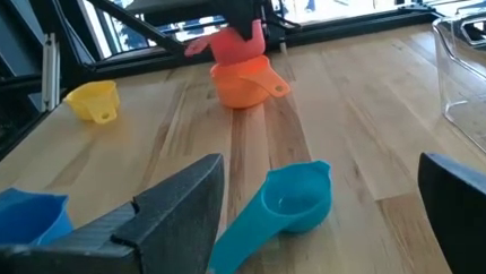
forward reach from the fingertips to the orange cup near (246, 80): 38 cm
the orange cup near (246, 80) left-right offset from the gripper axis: left: 7 cm
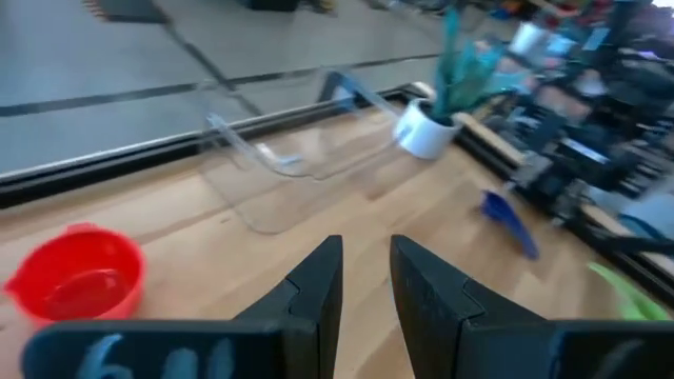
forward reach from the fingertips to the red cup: 14 cm
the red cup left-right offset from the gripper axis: left: 23 cm
